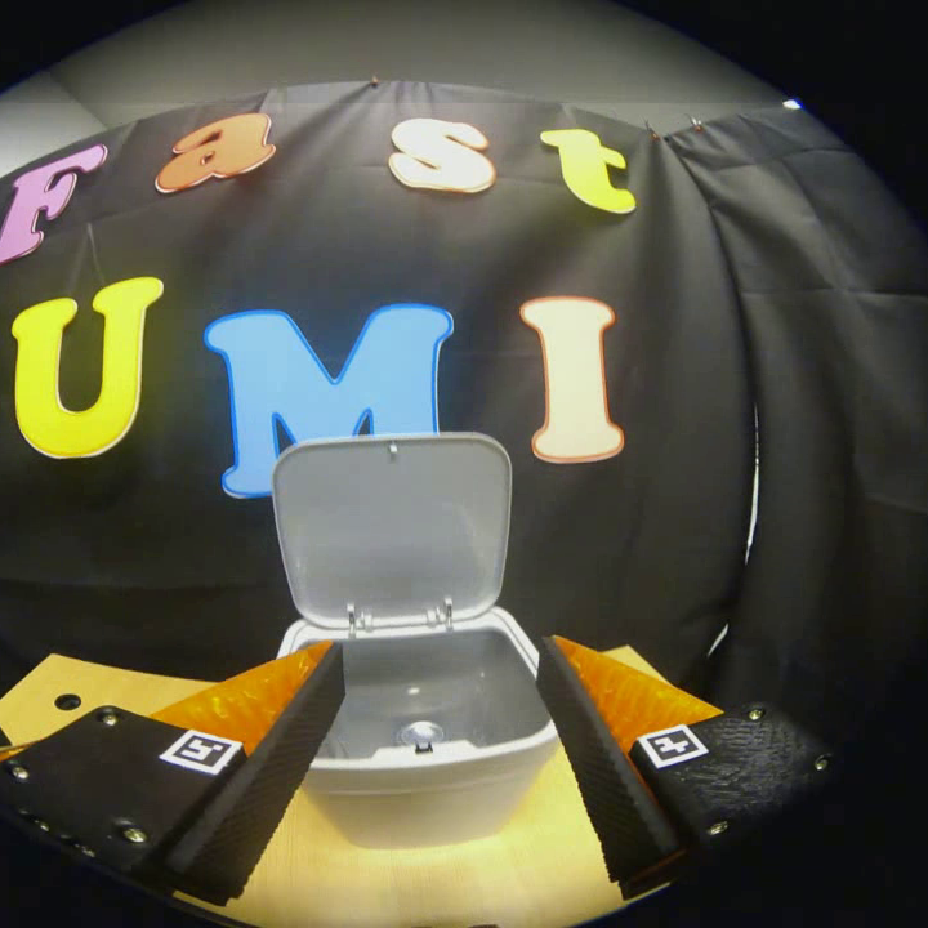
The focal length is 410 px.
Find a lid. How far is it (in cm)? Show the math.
Location: (392, 500)
Edge pixels: (279, 534), (508, 524)
Apparent span = √((508 - 279)² + (534 - 524)²) = 229 px
Physical span ≈ 19.4 cm
Depth = focal length × physical span / apparent span = 410 × 19.4 / 229 = 34.7 cm
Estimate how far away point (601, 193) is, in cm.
58.7
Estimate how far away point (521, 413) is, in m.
0.624
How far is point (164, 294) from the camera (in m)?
0.450
